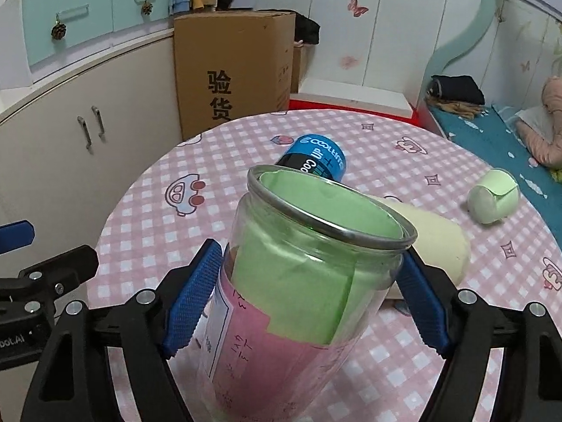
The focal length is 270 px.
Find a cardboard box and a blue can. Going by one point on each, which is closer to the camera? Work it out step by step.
Cardboard box: at (302, 50), depth ≈ 134.0 cm
Blue can: at (319, 156), depth ≈ 25.2 cm
Depths: 25.2 < 134.0
Answer: blue can
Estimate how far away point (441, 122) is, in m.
1.266
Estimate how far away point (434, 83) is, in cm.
139.2
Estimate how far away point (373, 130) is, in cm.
44.8
